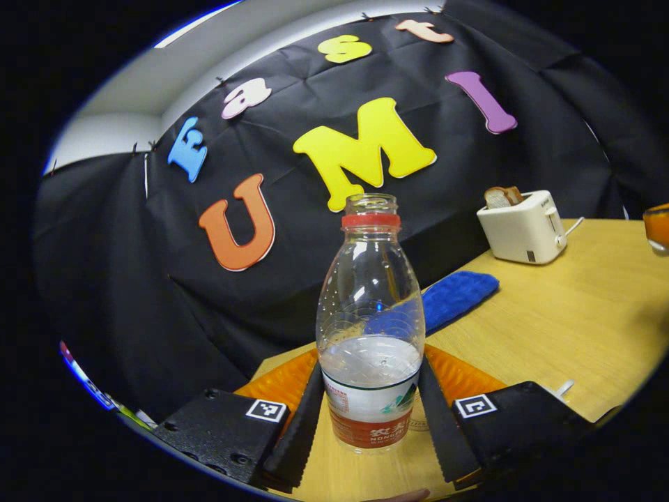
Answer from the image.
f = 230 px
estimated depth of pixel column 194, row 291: 0.651 m
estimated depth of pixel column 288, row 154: 0.592 m
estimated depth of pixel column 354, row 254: 0.102 m
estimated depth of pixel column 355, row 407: 0.088 m
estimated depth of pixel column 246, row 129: 0.629 m
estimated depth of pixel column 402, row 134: 0.509 m
